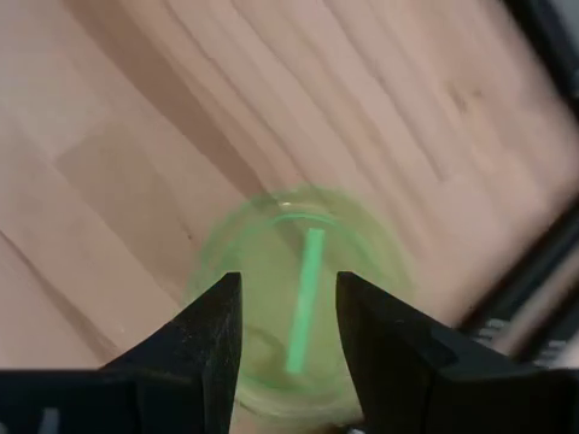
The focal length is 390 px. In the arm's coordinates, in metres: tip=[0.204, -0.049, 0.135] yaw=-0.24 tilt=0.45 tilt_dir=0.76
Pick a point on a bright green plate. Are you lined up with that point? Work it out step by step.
Bright green plate: at (296, 301)
Going straight down, the gripper lands at: (215, 251)
Offset right in the image ≈ 0.055 m
Offset up in the image ≈ -0.035 m
Image right, in the arm's axes = (cos(yaw), sin(yaw)) = (cos(-0.24), sin(-0.24)) = (0.971, -0.238)
Image up, in the arm's axes = (-sin(yaw), cos(yaw)) = (0.238, 0.971)
Move = offset right × image right + offset up × image up = 0.055 × (0.971, -0.238) + (-0.035) × (0.238, 0.971) = (0.045, -0.047) m
New position = tip + move = (0.204, -0.049) + (0.045, -0.047) = (0.249, -0.096) m
Length of the move = √(0.045² + (-0.047)²) = 0.065 m
Lined up (within 0.02 m)? 0.065 ≥ 0.02, so no
